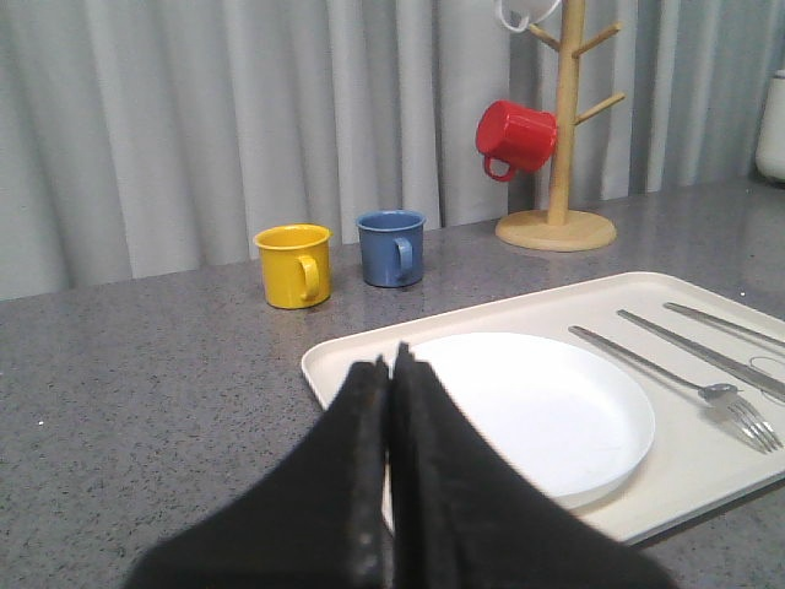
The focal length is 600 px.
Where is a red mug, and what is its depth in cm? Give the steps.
Location: (516, 135)
Endpoints: (477, 133), (551, 154)
Size in pixels = sqrt((551 - 477)^2 + (154 - 133)^2) = 77 px
True size: about 9.3 cm
Depth = focal length * true size / size in pixels = 600 * 9.3 / 77 = 72.5 cm
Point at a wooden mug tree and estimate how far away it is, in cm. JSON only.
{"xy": [555, 230], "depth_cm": 77.5}
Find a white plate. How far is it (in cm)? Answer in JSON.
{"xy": [555, 408], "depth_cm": 41.7}
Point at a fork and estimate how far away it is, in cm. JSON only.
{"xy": [720, 395], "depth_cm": 42.5}
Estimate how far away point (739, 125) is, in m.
1.002
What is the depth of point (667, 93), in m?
0.918
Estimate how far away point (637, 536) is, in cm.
30.6
